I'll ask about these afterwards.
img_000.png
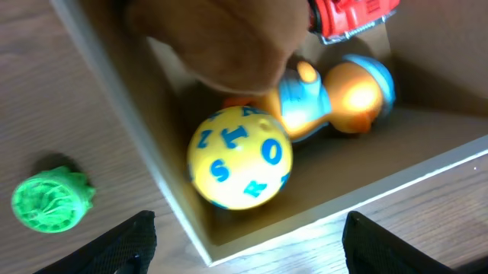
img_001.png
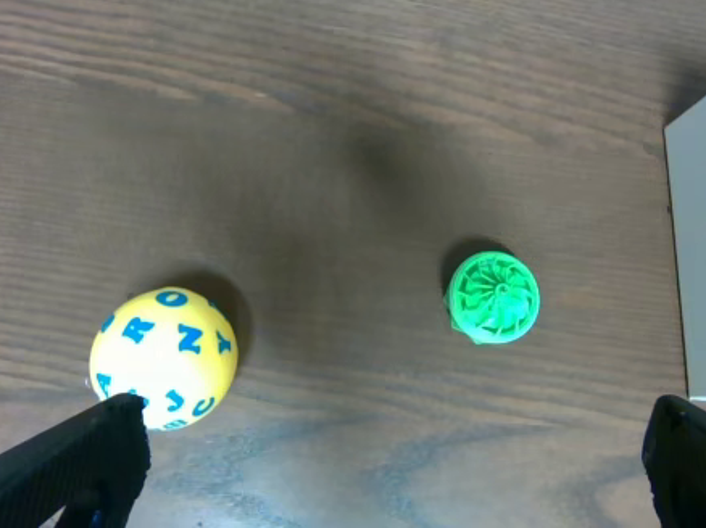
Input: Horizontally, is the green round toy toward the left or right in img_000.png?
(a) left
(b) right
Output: a
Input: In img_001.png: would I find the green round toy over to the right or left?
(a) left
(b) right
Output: b
